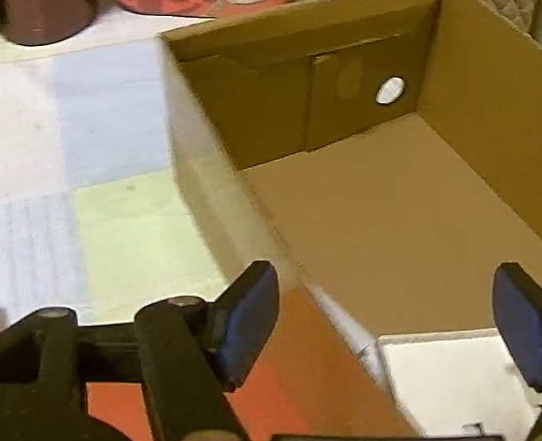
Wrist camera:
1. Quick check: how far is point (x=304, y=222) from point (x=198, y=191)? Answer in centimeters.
8.8
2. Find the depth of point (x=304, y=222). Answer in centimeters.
40.9
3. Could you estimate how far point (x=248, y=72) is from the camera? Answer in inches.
14.6
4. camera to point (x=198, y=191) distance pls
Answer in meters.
0.352
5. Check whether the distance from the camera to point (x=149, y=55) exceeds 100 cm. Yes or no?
no
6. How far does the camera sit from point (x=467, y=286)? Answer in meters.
0.376
